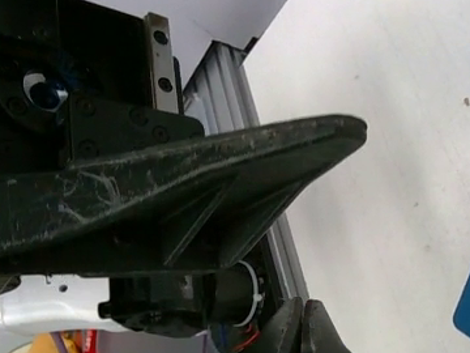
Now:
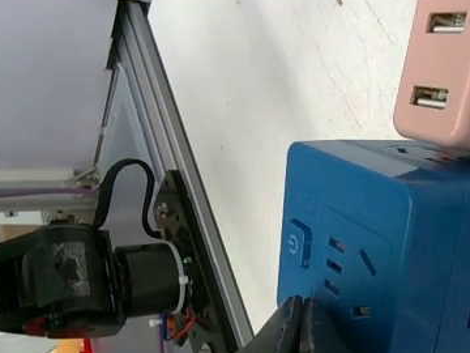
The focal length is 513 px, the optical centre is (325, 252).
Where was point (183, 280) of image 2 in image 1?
[257, 298]
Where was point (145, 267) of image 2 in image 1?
[223, 281]
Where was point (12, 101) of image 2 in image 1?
hidden
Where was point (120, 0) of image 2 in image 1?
[213, 41]
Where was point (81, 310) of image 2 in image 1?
[182, 311]
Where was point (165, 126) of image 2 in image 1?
hidden
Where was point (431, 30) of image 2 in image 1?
out of view
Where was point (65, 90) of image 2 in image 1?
hidden
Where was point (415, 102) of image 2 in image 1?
out of view
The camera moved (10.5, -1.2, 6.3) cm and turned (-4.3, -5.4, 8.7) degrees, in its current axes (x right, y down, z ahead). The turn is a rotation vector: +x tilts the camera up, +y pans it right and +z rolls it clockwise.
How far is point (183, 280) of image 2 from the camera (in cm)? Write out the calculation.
Same point in image 1: (257, 298)
Lens distortion: small
Corrected for the turn = (257, 298) rotated by (4.3, 5.4, -8.7) degrees = (310, 265)
Disparity in x = 310 − 183 = 127 px
Pixels from centre = 310 − 325 = -15 px
Depth = (focal length × move right − pixels from centre × move ahead) / disparity = (513 × 10.5 − (-15) × 6.3) / 127 = (5386.5 − (-94.5)) / 127 = 5481 / 127 = 43.2 cm
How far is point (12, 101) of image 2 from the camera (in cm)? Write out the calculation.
Same point in image 1: hidden, so can't triangulate
Estimated depth ≈ 60.6 cm
